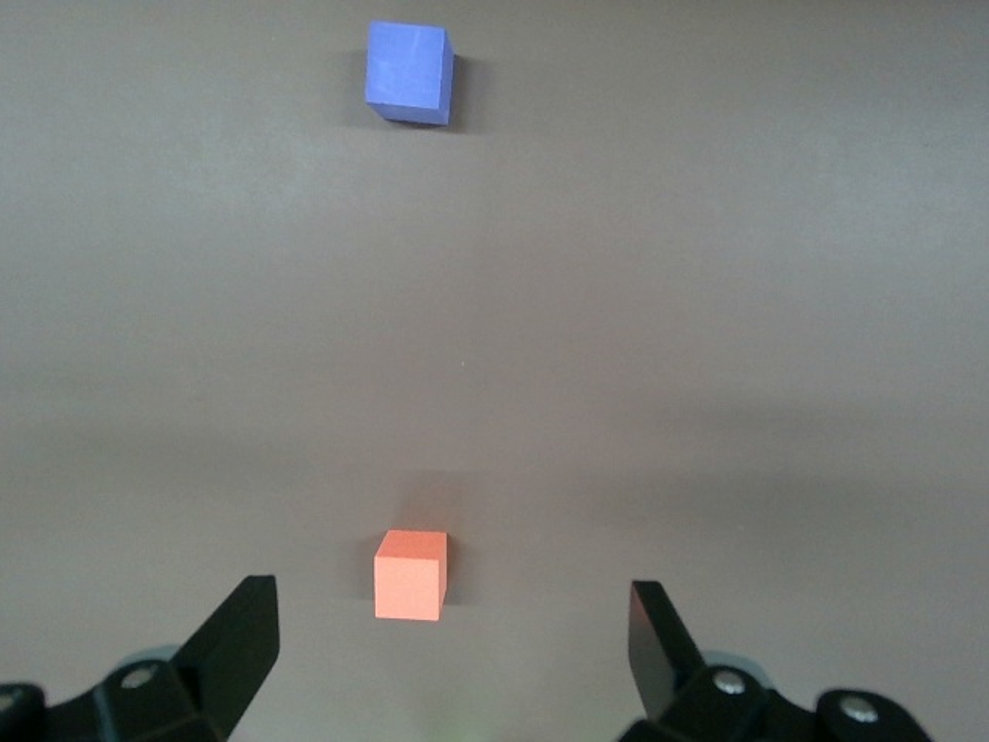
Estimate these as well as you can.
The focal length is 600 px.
On the horizontal axis of the image, the purple block at (410,70) is positioned relative to the gripper on the left.
the on-screen vertical direction for getting the orange block at (413,577) to the purple block at (410,70) is up
To come in line with the gripper, the orange block at (413,577) has to travel across the image to the right.
